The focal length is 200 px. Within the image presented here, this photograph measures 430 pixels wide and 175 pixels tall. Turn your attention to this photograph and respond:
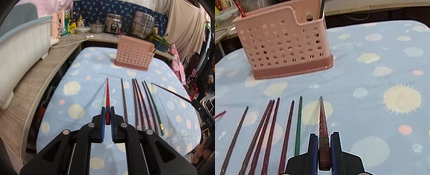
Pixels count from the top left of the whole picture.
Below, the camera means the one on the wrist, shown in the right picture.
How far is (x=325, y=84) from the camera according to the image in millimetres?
371

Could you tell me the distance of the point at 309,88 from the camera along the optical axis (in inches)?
14.50

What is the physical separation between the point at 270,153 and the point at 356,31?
0.428 m

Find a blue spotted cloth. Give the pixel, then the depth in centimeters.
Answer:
(420, 132), 24.0 centimeters

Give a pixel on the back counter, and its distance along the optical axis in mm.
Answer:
[399,0], 698 mm

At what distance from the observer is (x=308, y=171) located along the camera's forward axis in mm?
82

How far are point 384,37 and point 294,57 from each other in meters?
0.244

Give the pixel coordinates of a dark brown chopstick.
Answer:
(322,122)

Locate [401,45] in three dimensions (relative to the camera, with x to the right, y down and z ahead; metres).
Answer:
(0.185, -0.099, 0.440)

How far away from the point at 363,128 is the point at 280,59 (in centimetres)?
23.3

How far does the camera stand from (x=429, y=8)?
30.49 inches

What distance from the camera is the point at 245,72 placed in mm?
489

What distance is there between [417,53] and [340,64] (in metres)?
0.171

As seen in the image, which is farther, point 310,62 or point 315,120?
point 310,62

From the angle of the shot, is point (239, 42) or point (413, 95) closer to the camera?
point (413, 95)

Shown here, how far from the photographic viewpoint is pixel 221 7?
1025 mm

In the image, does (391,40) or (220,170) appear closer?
(220,170)

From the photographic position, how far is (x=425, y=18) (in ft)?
2.646

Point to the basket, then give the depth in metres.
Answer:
[285, 41], 0.387 metres

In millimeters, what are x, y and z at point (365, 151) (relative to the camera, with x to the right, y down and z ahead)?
(54, 81, 238)

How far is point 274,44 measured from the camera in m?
0.392
